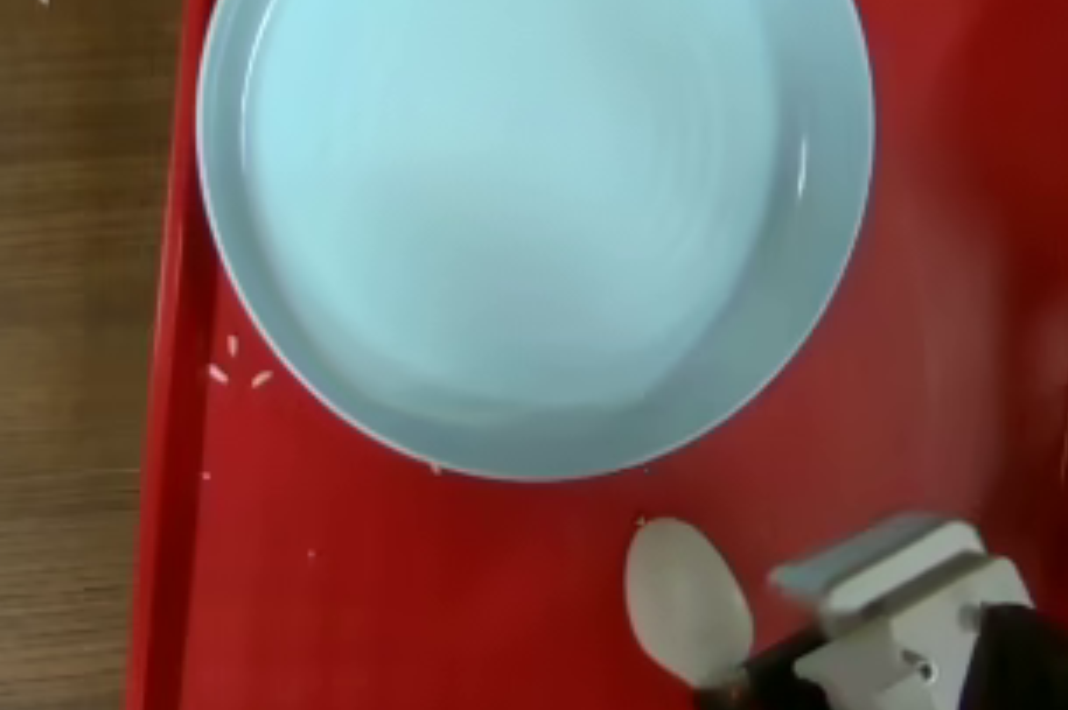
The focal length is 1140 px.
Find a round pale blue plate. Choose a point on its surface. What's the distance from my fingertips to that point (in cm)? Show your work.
Where the fingertips would meet: at (409, 664), depth ≈ 9.5 cm
Round pale blue plate: at (534, 120), depth ≈ 31.6 cm
Forward = object depth − fingertip depth = 31.6 − 9.5 = 22.1 cm
Right of the fingertips ≈ 3.2 cm
Down from the fingertips ≈ -7.3 cm
Straight-line distance = √(forward² + right² + down²) = √(22.1² + 3.2² + (-7.3)²) = 23.5 cm
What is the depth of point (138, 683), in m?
0.298
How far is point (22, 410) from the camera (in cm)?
29.9
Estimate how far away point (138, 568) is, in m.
0.297
